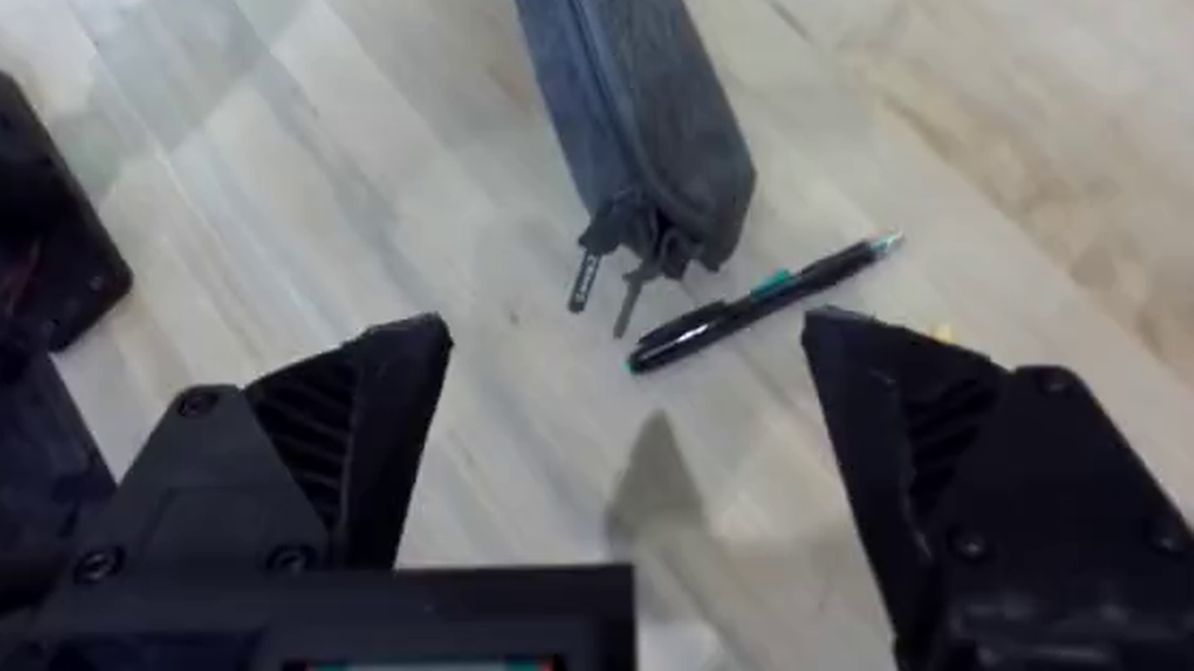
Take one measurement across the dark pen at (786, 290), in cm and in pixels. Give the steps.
True size ≈ 14.1 cm
Edges: (628, 361), (900, 240)
Size in pixels = √((900 - 628)² + (361 - 240)²) = 298 px
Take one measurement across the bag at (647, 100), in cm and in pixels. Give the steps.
True size ≈ 8.2 cm
Edges: (552, 119), (720, 86)
Size in pixels = √((720 - 552)² + (119 - 86)²) = 171 px
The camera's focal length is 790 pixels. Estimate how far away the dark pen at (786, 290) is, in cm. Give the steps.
Distance = focal length × true size / size in pixels = 790 × 14.1 / 298 = 37.4 cm
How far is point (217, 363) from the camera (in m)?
0.451
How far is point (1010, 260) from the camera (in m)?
0.360
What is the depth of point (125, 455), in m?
0.454
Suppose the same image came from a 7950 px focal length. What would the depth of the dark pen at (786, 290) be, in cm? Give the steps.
Distance = focal length × true size / size in pixels = 7950 × 14.1 / 298 = 376.2 cm
